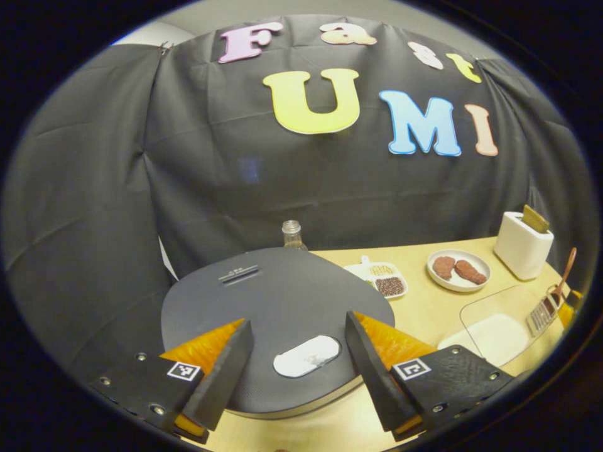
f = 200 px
Measured in 3D, the distance from point 166,282 to point 450,172 is 1254mm.
The 3D distance between point 423,272 and point 248,197 comes to 647mm.
Point 450,172 is farther from the camera than point 423,272 by 97mm.
Taking depth into account, point 203,105 and point 435,195 are 971mm apart.
